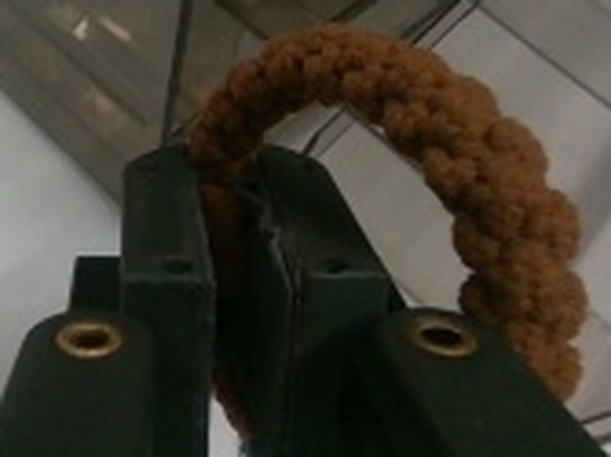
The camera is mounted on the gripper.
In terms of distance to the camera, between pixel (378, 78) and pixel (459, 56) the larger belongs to pixel (459, 56).
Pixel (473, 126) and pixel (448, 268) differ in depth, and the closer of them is pixel (473, 126).
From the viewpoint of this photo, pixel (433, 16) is 228 mm away.
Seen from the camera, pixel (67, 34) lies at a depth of 148 mm.
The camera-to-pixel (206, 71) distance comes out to 140 mm.
